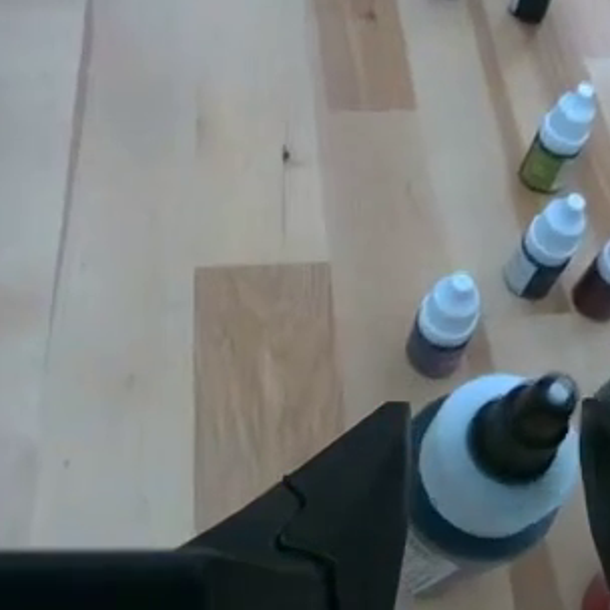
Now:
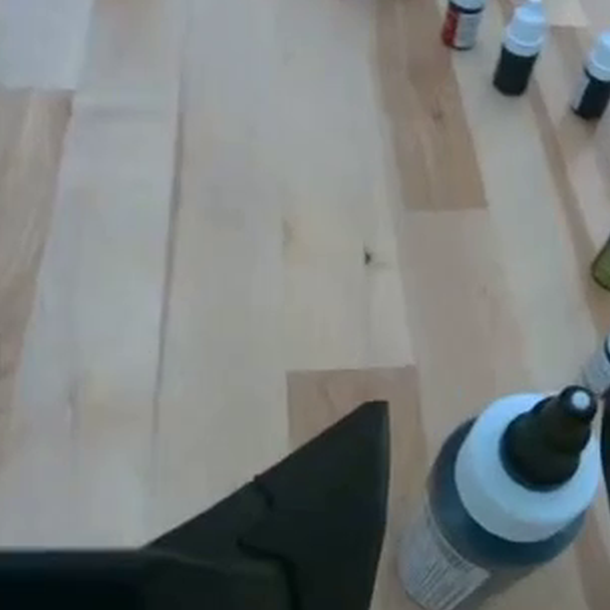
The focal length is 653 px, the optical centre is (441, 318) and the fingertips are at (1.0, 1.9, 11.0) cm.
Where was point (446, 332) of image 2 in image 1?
[365, 230]
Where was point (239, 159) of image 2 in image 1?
[153, 52]
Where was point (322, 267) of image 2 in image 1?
[236, 166]
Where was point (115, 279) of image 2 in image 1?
[13, 172]
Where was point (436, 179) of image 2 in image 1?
[364, 80]
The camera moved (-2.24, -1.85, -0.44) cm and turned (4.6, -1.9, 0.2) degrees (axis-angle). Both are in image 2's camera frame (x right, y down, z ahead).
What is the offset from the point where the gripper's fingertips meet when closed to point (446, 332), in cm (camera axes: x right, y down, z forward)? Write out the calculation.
In image 1: (365, 230)
Lens distortion: small
Corrected for the turn = (365, 230) rotated by (-4.6, 1.9, -0.2) degrees = (387, 283)
Disparity in x = 387 - 446 = -59 px
Pixels from centre = 387 - 441 = -54 px
Depth = (focal length * move right - pixels from centre * move ahead) / disparity = (653 * (-2.24) - (-54) * (-0.44)) / (-59) = (-1462.72 - 23.76) / (-59) = -1486.48 / (-59) = 25.2 cm
Right of the camera = (x - centre x) * depth / focal length = (446 - 441) * 25.2 / 653 = 0.2 cm
Down from the camera = (y - centre y) * depth / focal length = (332 - 318) * 25.2 / 653 = 0.5 cm
Offset = (right, down, depth) - fingertips = (0.2, 0.5, 25.2) - (1.0, 1.9, 11.0) = (-0.8, -1.4, 14.2) cm
Between the fingers? no
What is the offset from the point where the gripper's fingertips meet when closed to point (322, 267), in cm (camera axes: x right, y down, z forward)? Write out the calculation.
In image 1: (236, 166)
Lens distortion: small
Corrected for the turn = (236, 166) rotated by (-4.6, 1.9, -0.2) degrees = (262, 222)
Disparity in x = 262 - 322 = -60 px
Pixels from centre = 262 - 441 = -179 px
Depth = (focal length * move right - pixels from centre * move ahead) / disparity = (653 * (-2.24) - (-179) * (-0.44)) / (-60) = (-1462.72 - 78.76) / (-60) = -1541.48 / (-60) = 25.7 cm
Right of the camera = (x - centre x) * depth / focal length = (322 - 441) * 25.7 / 653 = -4.7 cm
Down from the camera = (y - centre y) * depth / focal length = (267 - 318) * 25.7 / 653 = -2.0 cm
Offset = (right, down, depth) - fingertips = (-4.7, -2.0, 25.7) - (1.0, 1.9, 11.0) = (-5.7, -3.9, 14.7) cm
Between the fingers? no
